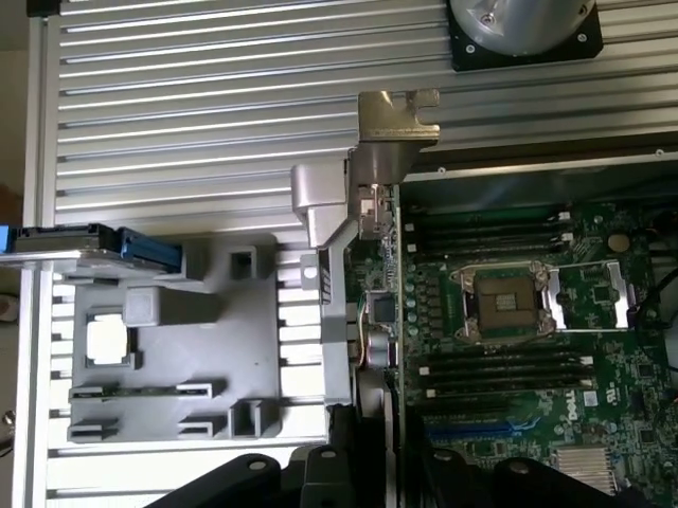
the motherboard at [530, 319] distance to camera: 40 cm
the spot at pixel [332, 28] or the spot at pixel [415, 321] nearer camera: The spot at pixel [415, 321]
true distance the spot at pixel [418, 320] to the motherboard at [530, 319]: 11 cm
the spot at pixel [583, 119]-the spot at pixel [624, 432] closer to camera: The spot at pixel [624, 432]
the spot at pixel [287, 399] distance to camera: 43 cm
